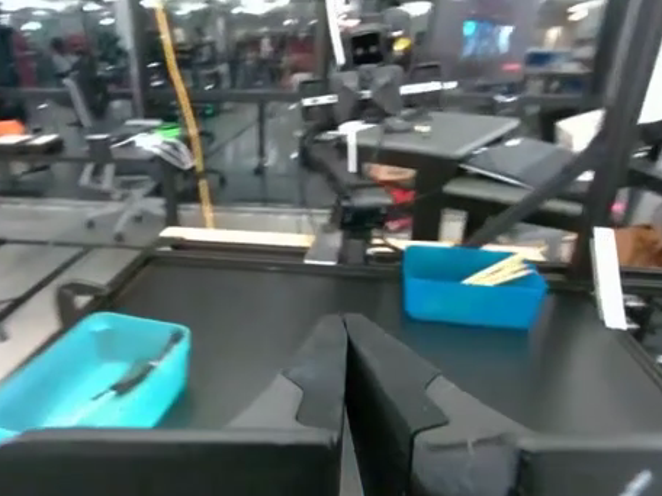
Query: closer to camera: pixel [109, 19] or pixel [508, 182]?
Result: pixel [508, 182]
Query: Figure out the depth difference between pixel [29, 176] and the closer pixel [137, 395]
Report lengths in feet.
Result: 10.0
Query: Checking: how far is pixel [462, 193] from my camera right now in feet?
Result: 3.5
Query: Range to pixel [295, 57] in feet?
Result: 11.3
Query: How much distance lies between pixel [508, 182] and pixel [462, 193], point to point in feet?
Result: 0.3
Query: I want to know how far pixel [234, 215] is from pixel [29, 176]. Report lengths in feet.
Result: 5.5
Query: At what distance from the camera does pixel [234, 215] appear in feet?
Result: 11.1
